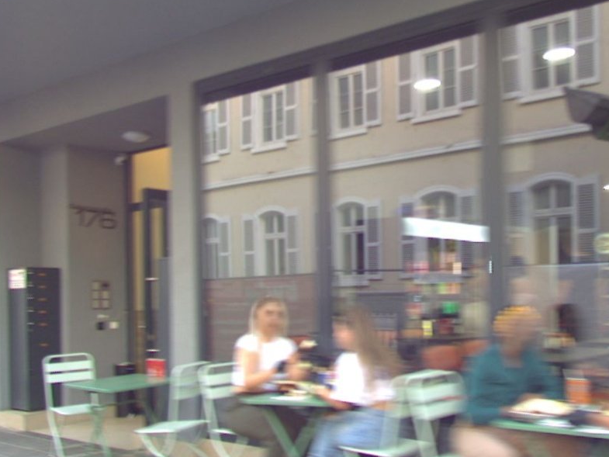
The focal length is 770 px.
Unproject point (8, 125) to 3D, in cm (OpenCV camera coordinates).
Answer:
(-317, -106, 869)

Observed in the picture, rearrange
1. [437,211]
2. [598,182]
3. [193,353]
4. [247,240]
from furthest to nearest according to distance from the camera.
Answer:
[598,182] > [437,211] > [247,240] > [193,353]

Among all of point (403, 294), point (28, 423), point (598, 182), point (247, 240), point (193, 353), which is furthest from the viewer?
point (403, 294)

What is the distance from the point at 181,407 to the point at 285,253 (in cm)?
169

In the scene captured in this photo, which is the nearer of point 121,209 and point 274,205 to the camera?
point 274,205

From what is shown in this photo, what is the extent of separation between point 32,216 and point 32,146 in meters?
0.77

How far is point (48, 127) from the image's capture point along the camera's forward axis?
808 centimetres

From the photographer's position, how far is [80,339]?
8843mm

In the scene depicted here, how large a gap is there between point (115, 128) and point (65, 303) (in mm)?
2073

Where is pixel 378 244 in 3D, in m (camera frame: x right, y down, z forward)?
(1.90, 0.41, 19.86)

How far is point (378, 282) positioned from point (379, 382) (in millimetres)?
15516

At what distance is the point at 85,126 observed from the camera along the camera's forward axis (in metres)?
7.95

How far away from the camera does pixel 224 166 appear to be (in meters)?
6.81

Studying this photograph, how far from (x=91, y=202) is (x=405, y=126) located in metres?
3.91

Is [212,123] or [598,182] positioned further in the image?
[598,182]

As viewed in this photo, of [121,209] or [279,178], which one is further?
[121,209]

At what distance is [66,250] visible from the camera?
884 cm

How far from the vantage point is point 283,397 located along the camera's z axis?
5152mm

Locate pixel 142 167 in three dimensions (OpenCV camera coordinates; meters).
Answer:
(-1.95, -0.70, 9.62)

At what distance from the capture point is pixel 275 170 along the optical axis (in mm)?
7286

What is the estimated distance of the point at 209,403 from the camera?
6.01 meters

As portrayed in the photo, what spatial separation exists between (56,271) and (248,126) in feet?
10.5

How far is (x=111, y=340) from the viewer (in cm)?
912
